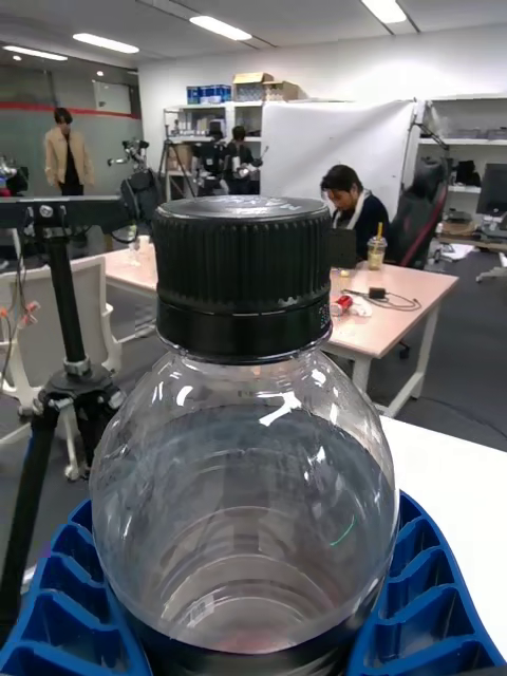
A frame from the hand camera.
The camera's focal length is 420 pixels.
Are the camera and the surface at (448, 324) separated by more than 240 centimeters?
Yes.
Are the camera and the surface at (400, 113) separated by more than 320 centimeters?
Yes.
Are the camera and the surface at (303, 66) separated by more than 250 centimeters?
Yes.
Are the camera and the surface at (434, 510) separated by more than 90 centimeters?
No.
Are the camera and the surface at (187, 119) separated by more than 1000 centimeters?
No.
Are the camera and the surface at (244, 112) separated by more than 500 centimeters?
Yes.
